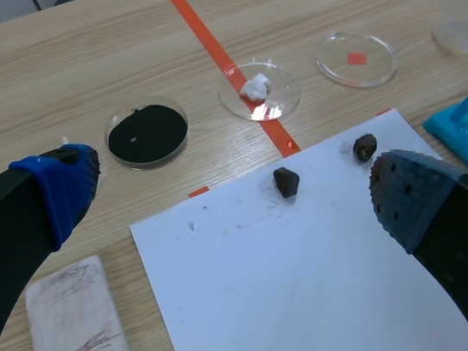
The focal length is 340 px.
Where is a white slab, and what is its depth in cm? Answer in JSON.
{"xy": [74, 311], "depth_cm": 25.1}
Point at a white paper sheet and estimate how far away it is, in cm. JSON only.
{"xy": [289, 282], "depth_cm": 26.9}
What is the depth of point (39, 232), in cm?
8.9
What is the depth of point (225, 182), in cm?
32.3
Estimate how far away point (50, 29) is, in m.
0.473
